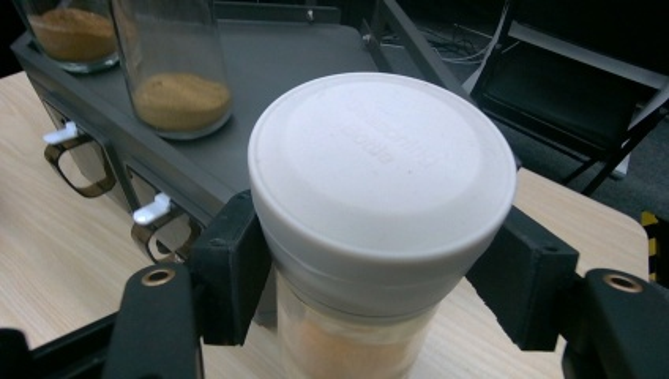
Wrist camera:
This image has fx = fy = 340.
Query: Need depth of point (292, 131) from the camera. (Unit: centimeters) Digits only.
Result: 7
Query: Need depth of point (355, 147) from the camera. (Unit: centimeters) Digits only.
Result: 7
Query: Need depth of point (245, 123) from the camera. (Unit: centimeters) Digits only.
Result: 25
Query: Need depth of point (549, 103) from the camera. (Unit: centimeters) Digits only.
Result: 97
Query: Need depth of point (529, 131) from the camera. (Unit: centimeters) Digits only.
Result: 97
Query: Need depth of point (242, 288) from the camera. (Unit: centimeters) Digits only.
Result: 7
